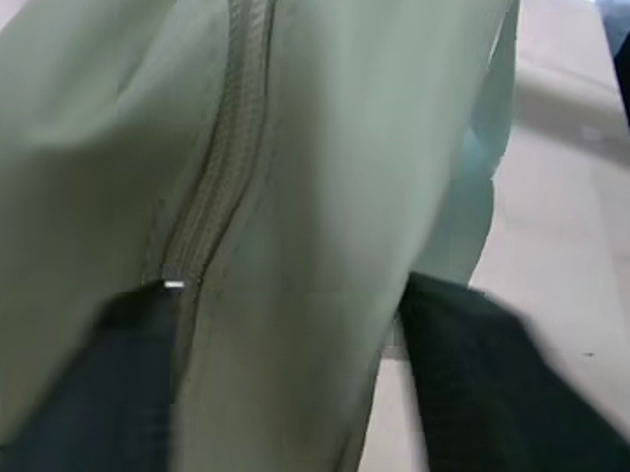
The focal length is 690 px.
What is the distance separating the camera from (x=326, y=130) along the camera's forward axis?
0.318 ft

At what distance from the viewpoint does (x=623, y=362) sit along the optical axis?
0.305 metres

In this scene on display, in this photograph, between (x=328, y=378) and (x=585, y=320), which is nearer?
(x=328, y=378)

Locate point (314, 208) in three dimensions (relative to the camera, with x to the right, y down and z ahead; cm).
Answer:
(0.0, -0.4, 9.7)

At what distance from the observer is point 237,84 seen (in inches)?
3.93

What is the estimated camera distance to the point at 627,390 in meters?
0.293

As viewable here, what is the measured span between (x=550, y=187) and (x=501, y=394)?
0.347 metres

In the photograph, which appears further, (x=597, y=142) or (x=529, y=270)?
(x=597, y=142)

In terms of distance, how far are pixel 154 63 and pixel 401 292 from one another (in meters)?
0.049

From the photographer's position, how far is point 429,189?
100 mm

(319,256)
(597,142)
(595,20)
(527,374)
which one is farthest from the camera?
(595,20)

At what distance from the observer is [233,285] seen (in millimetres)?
106

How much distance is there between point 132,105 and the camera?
0.099 metres

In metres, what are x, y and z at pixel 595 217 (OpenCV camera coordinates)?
(0.148, -0.009, 0.387)

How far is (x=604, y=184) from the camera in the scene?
0.417m

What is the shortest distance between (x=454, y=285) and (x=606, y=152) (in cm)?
39.4

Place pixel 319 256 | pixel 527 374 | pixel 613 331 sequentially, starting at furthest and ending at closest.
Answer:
pixel 613 331 → pixel 319 256 → pixel 527 374

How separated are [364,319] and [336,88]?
0.032 m

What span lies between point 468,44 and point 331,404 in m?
0.060

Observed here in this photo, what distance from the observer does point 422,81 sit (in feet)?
0.343

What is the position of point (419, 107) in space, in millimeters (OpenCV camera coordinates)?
(15, -18, 103)

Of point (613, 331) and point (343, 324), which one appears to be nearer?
point (343, 324)

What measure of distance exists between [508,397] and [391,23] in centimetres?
6.0
